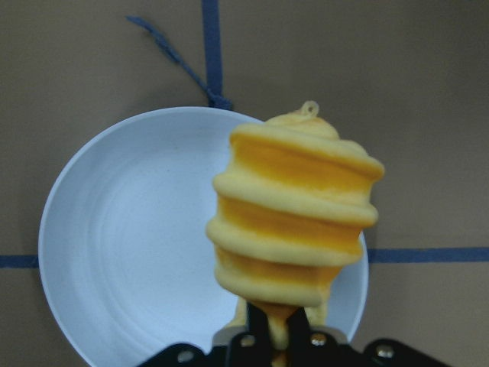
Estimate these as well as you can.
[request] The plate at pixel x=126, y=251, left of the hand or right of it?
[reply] left
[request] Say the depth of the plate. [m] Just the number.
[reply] 0.243
